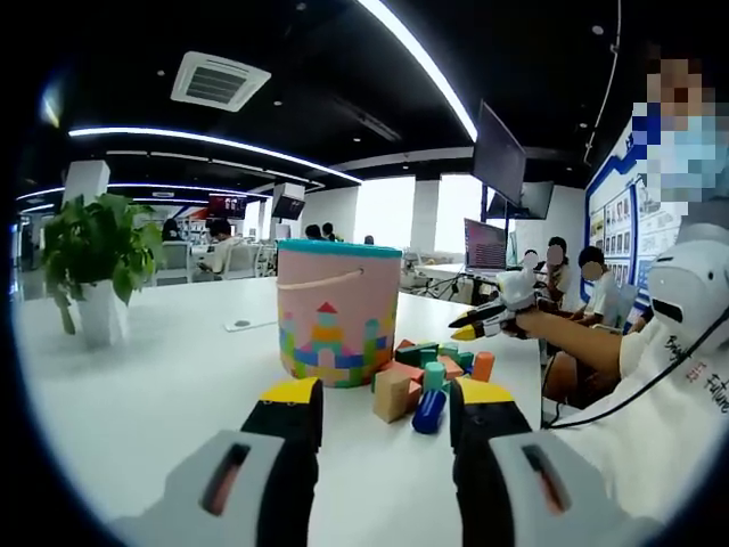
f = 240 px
The depth at the spot at pixel (219, 377) is 0.9 feet.
The straight-line distance between the spot at pixel (219, 377) and the spot at pixel (401, 234) is 17.2 feet.
From where the picture was taken, the spot at pixel (525, 351) is about 1.5 feet away.
The vector from the spot at pixel (278, 91) to the spot at pixel (525, 351) has a length of 11.3 feet.
Seen from the camera, of the spot at pixel (450, 100) and the spot at pixel (231, 368) the further one is the spot at pixel (450, 100).
The camera is separated from the spot at pixel (457, 88) by 6.7 feet.
The spot at pixel (401, 234) sits 17.6 feet from the camera.
From the look of it, the spot at pixel (278, 91) is 7.1 feet from the camera.
